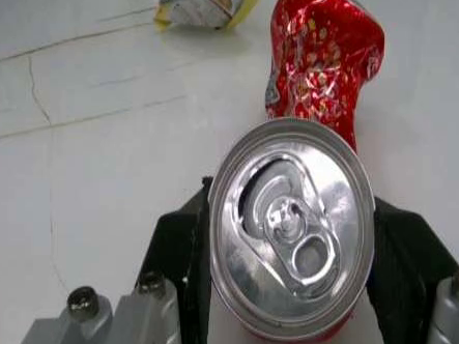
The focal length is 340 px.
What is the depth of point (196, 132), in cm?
19.7
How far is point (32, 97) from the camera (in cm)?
26.0
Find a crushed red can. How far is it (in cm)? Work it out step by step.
Location: (327, 44)
Edges: (273, 47), (372, 77)
Apparent size = √((372 - 273)² + (77 - 47)²) = 103 px
Actual size ≈ 4.6 cm
Distance = focal length × actual size / apparent size = 340 × 4.6 / 103 = 15.2 cm
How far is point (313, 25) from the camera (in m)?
0.141
